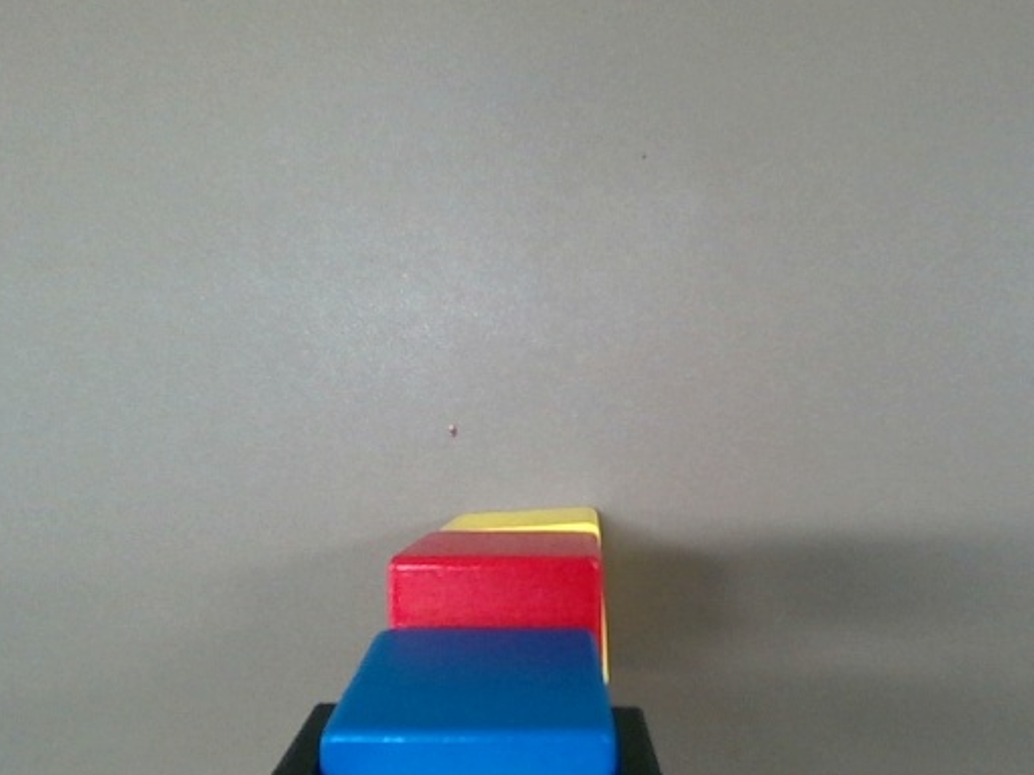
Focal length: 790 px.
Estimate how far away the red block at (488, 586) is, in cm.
17.9
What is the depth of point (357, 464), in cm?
28.1
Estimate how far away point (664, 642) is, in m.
0.277
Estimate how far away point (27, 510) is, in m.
0.290
